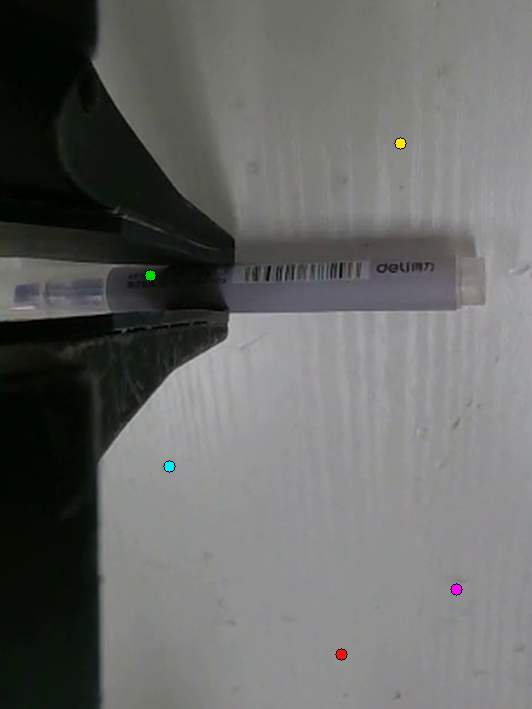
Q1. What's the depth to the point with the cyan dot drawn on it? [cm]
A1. 18.6cm

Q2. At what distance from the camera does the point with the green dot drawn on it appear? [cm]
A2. 14.7cm

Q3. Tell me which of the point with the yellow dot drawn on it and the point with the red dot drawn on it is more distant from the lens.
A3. The point with the red dot drawn on it

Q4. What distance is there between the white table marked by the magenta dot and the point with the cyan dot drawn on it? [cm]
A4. 8.1cm

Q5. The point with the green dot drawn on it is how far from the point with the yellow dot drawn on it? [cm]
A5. 6.0cm

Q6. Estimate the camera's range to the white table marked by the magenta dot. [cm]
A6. 17.5cm

